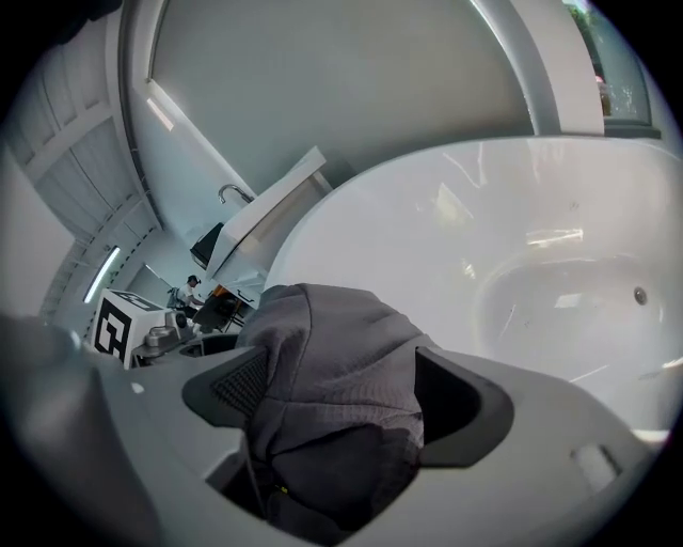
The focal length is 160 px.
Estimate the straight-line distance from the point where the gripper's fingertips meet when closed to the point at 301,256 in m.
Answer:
0.18

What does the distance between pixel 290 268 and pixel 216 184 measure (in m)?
1.27

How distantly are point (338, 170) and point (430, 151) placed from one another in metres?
0.48

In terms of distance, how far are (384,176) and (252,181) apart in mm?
1027

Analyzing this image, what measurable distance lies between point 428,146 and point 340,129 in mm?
372

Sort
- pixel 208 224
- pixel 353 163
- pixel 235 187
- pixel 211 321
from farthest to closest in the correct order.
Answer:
1. pixel 208 224
2. pixel 211 321
3. pixel 235 187
4. pixel 353 163

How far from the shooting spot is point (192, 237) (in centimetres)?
155.0

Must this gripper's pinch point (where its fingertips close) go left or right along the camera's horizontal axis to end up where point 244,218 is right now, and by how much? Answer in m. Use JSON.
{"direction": "left", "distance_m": 0.215}

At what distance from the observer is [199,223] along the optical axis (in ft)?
5.14

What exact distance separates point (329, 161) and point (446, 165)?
0.54 metres

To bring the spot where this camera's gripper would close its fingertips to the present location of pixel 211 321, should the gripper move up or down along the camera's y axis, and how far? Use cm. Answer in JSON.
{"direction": "down", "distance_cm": 47.3}

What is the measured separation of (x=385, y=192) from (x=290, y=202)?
0.948 feet

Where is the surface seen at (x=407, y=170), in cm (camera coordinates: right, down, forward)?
(18.8, -27.8, 38.7)

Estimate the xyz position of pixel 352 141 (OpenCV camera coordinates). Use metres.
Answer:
(0.060, -0.567, 0.599)

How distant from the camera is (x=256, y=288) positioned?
57.4 cm

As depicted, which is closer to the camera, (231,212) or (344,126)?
(344,126)

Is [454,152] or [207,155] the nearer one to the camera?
[454,152]

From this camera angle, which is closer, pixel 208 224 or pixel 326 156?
pixel 326 156

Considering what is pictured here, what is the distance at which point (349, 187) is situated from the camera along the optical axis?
367 millimetres

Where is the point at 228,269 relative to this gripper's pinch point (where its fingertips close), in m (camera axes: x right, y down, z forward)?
(-0.393, -0.057, 0.417)

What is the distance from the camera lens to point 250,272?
442 millimetres

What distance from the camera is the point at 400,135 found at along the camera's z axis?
50.9 centimetres

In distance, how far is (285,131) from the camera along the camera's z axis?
646 mm

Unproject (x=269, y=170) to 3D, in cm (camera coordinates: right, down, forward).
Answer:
(-43.4, -62.7, 87.1)

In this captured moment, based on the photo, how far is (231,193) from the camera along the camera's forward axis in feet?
2.55

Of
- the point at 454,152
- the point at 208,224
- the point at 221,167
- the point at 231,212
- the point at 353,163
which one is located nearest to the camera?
the point at 454,152

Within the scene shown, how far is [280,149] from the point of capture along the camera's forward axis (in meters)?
0.73
